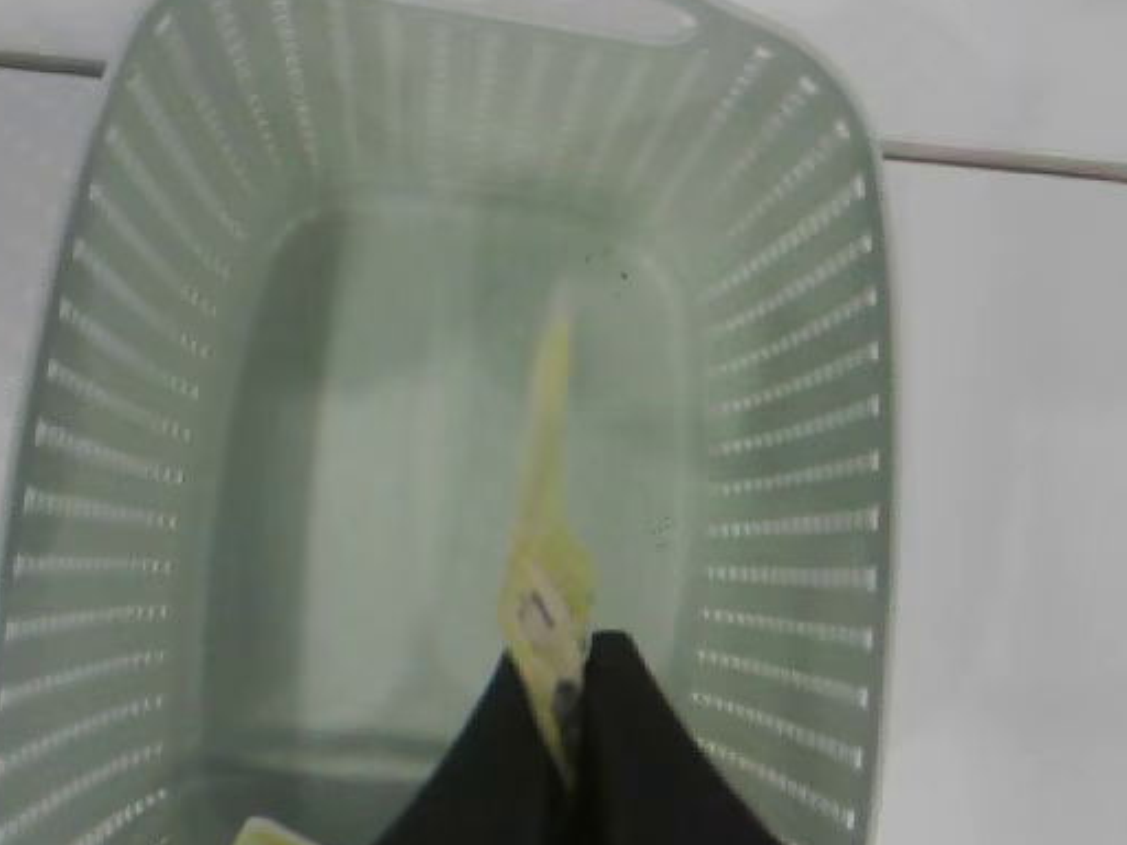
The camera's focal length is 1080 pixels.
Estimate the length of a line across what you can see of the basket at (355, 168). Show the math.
Physical span ≈ 15.9 cm
Opposite edges: (13, 478), (889, 486)
Span in pixels = √((889 − 13)² + (486 − 478)²) = 876 px
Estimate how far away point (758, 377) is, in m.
0.25
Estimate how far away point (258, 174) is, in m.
0.26
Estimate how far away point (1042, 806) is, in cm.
29.4
